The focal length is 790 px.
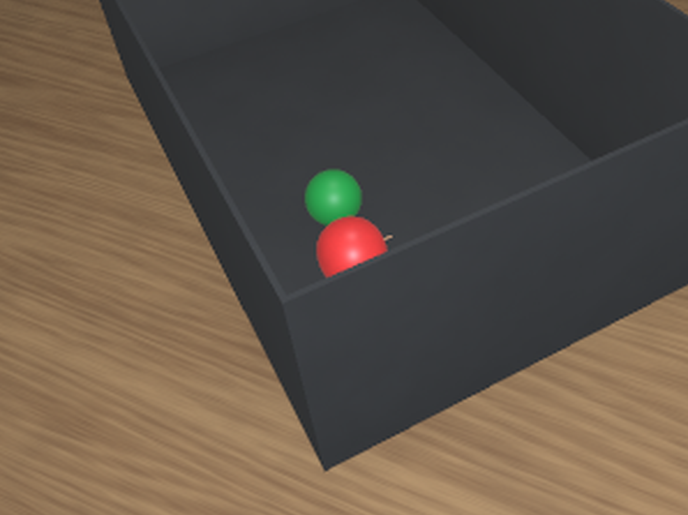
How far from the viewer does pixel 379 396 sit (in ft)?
1.96

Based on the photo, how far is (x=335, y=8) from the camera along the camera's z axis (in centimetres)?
106.5

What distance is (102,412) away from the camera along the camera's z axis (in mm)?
696

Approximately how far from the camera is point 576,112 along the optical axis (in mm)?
819

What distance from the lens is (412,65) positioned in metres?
0.97

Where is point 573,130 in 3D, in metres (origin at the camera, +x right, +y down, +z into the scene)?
(0.248, -0.137, 0.837)

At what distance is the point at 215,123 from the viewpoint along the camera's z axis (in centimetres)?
92.9

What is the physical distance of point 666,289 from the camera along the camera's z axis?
70.3cm

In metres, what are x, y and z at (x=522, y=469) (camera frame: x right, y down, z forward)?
(0.140, 0.164, 0.623)

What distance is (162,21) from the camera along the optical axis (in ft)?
3.18

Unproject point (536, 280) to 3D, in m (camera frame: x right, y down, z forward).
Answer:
(0.144, 0.017, 0.589)

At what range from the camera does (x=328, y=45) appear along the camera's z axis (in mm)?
1011
